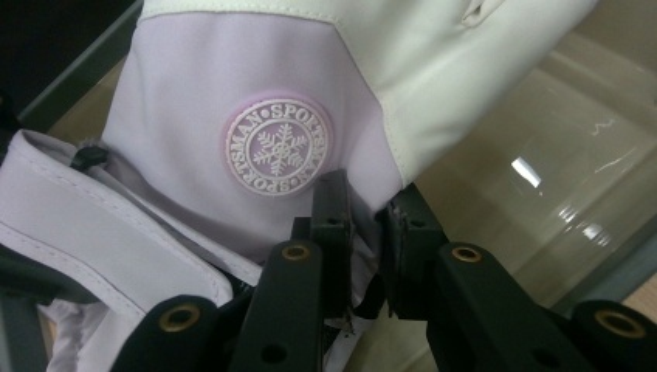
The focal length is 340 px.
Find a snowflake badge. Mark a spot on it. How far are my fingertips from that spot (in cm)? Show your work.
Where the fingertips would meet: at (354, 205), depth ~ 11.2 cm
Snowflake badge: at (276, 148), depth ~ 8.7 cm
Ahead = object depth - fingertip depth = 8.7 - 11.2 = -2.5 cm
Right of the fingertips ~ -2.2 cm
Down from the fingertips ~ -1.6 cm
Straight-line distance = sqrt(ahead**2 + right**2 + down**2) = sqrt((-2.5)**2 + (-2.2)**2 + (-1.6)**2) = 3.7 cm
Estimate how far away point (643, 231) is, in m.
0.135
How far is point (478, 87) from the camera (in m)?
0.080
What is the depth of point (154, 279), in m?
0.089
